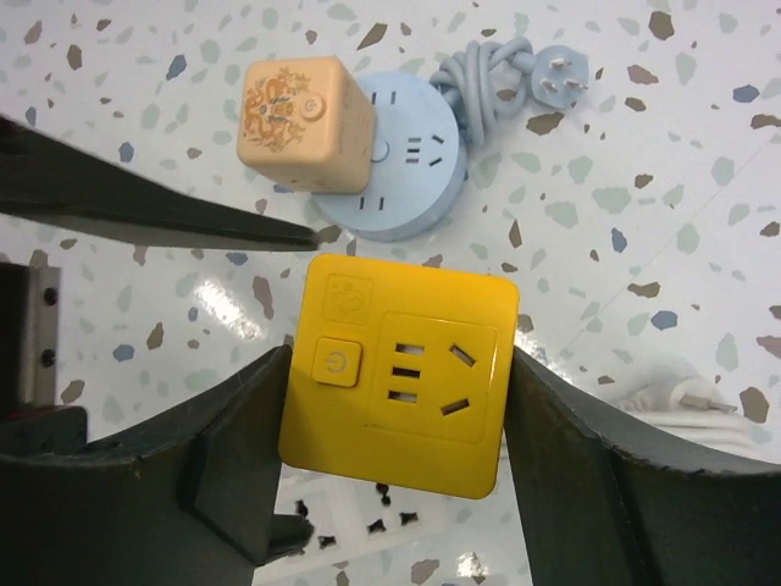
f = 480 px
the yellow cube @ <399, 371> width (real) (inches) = 2.2
